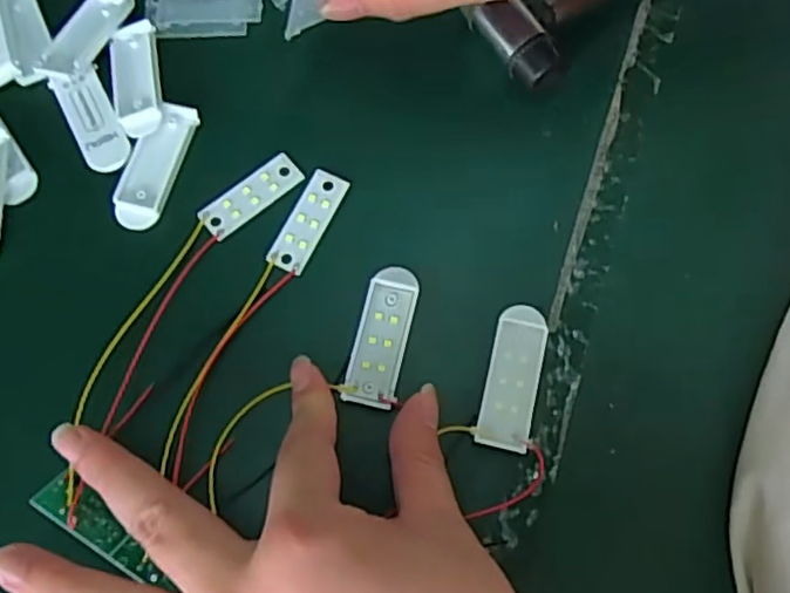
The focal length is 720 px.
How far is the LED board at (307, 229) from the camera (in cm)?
30.6
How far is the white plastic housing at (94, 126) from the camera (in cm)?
31.6
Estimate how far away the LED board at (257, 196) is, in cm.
30.9
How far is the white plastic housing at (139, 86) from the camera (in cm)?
32.0
